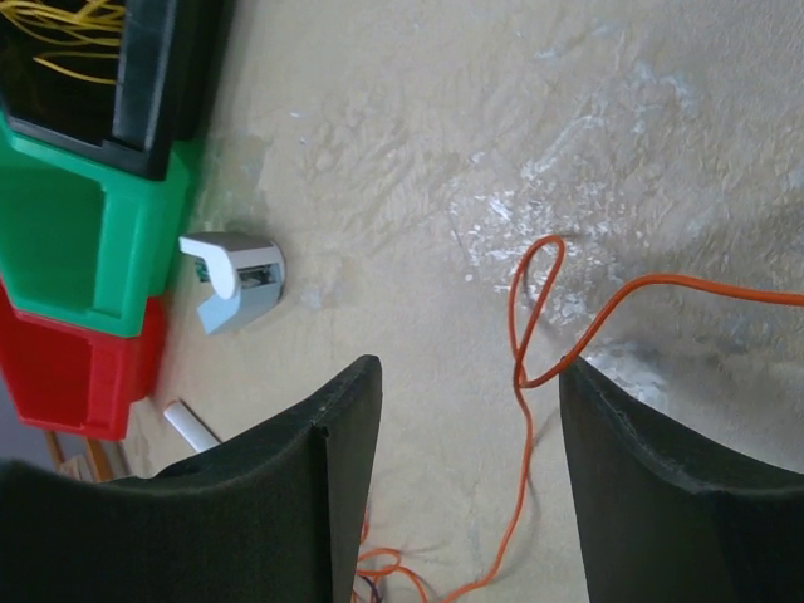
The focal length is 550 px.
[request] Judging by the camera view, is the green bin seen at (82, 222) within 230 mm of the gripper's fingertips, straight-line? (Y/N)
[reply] N
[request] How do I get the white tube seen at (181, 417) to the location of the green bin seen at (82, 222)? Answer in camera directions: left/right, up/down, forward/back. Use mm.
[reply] left 74 mm; up 137 mm; forward 6 mm
